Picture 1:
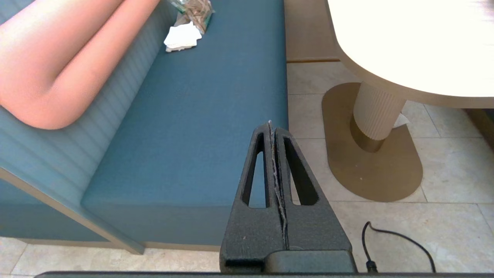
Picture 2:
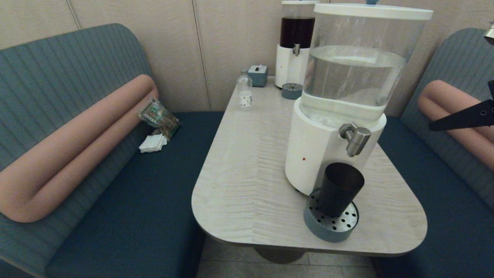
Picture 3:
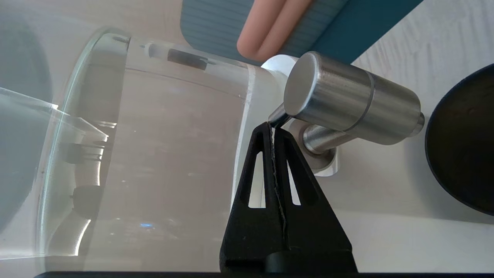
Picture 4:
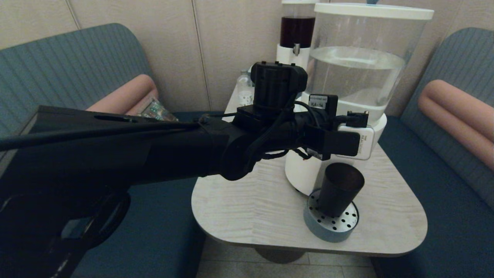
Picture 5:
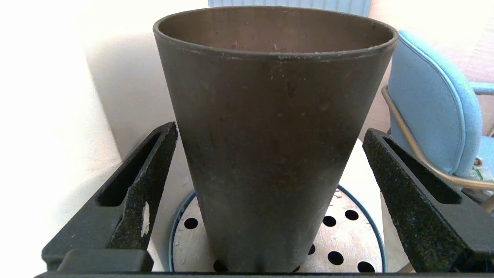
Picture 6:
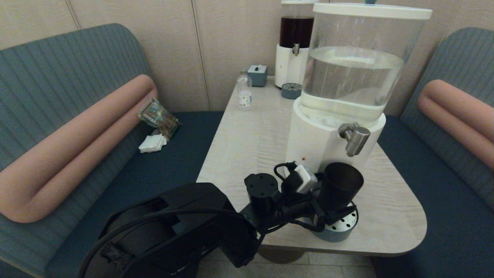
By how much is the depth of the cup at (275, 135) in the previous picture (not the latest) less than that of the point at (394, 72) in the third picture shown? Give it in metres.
0.327 m.

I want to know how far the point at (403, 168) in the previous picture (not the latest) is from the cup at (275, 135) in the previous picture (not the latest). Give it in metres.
0.060 m.

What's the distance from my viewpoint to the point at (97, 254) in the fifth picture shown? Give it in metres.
0.064 m.

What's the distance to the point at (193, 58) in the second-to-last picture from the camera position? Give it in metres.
0.067 m.

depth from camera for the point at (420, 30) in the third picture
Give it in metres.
0.366 m.

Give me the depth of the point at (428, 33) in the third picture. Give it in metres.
0.353 m.

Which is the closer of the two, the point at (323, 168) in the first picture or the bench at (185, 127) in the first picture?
The bench at (185, 127) in the first picture.

